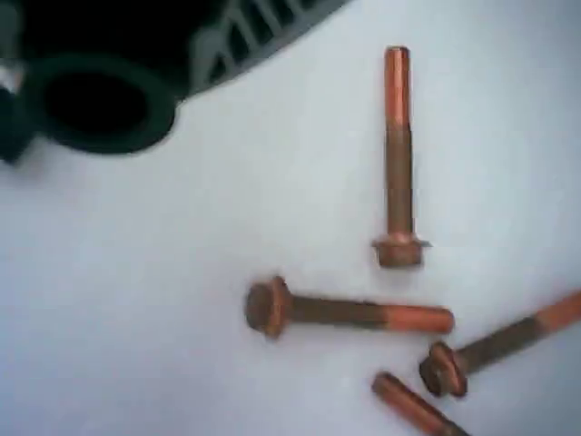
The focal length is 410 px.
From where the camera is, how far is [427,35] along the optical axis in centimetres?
28.7

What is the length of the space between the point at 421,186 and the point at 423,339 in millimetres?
103

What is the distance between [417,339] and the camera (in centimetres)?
27.6

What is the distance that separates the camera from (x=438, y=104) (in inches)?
11.20

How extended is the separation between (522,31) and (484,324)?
0.20m

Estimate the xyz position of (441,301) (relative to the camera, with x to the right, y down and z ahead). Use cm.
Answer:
(9.5, 5.6, 27.7)

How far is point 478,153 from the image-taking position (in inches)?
11.07

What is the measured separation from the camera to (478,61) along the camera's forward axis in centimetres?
28.2

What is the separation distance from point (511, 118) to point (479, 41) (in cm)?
5.8

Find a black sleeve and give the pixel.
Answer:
(155, 109)

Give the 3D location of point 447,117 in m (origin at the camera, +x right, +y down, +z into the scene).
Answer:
(0.101, -0.070, 0.284)

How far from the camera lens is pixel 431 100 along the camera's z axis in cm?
28.5

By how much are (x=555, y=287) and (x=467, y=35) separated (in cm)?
18.0

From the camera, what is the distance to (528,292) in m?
0.27

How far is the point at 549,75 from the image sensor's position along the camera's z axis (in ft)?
0.91
